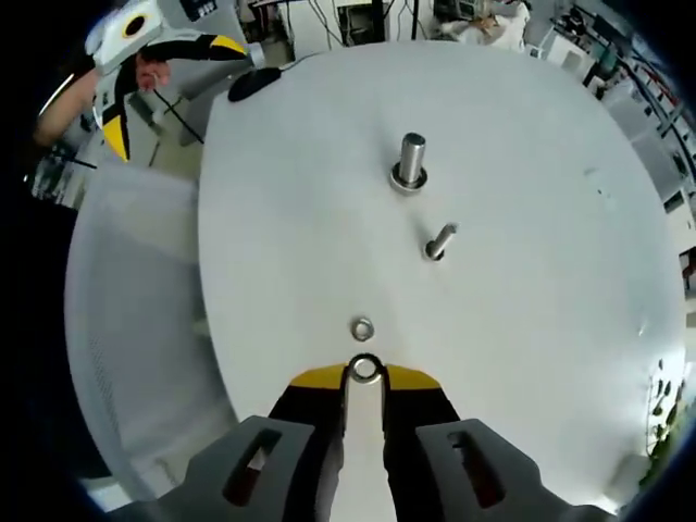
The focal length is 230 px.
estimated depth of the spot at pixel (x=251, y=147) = 10.2in
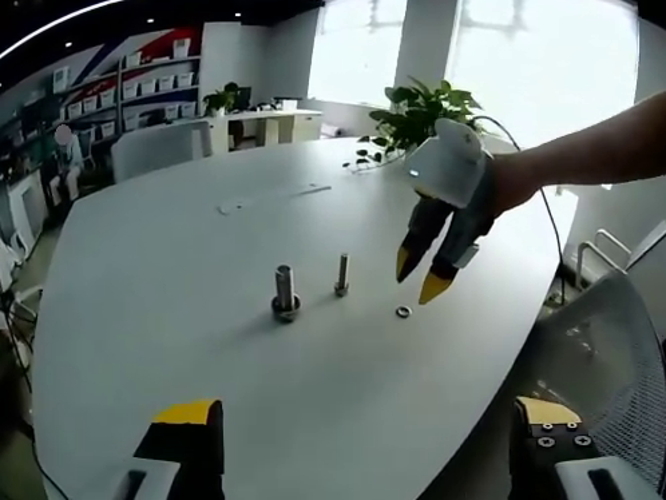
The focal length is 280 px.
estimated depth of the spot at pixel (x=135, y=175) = 35.1in
